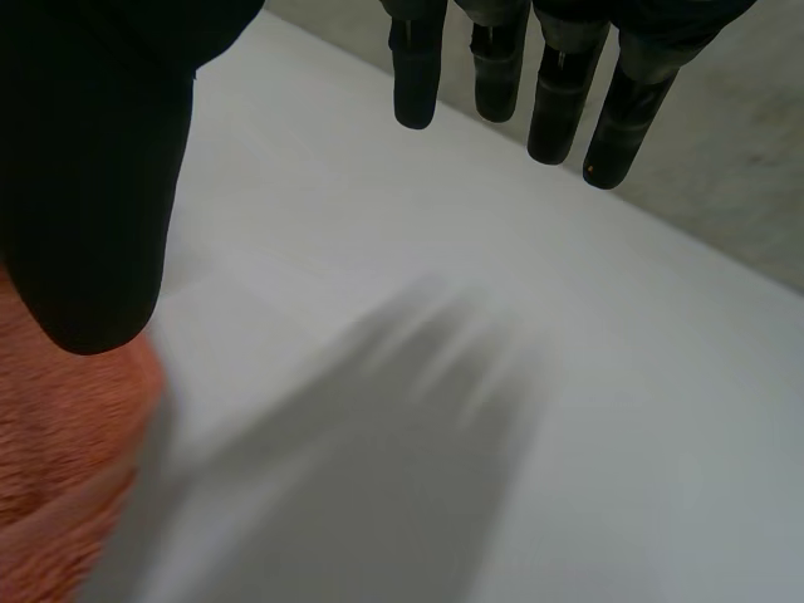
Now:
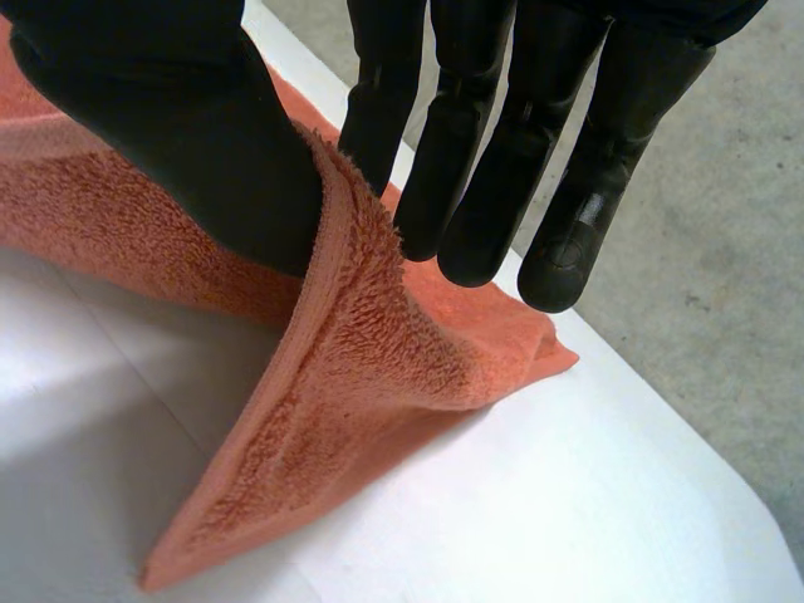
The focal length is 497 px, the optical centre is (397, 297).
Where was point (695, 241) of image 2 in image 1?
[743, 100]
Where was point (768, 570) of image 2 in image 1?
out of view
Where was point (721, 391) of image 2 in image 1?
out of view
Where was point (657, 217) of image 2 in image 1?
[696, 89]
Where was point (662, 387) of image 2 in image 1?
[746, 257]
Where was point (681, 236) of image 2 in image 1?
[726, 99]
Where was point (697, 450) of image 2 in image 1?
[795, 306]
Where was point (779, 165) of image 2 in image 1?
out of view
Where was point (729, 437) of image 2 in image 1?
out of view
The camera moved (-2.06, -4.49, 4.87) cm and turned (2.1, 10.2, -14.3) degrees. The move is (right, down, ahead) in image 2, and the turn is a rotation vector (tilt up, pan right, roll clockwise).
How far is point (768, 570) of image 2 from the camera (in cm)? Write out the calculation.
In image 1: out of view, so can't triangulate
Estimated depth ≈ 42.5 cm
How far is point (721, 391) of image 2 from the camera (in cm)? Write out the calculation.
In image 1: out of view, so can't triangulate
Estimated depth ≈ 58.4 cm
